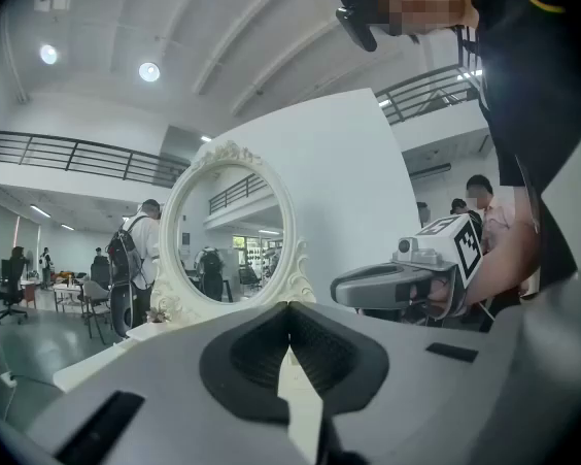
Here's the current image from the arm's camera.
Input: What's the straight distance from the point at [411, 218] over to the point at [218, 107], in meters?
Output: 6.166 m or so.
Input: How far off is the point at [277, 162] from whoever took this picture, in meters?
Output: About 1.122 m from the camera.
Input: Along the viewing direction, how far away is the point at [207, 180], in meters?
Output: 0.642 m, roughly.
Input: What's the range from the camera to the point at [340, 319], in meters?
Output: 0.080 m or so.
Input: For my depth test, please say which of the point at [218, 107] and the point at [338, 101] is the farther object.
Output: The point at [218, 107] sits farther back.
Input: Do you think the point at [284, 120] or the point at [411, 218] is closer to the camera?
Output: Closer: the point at [411, 218]
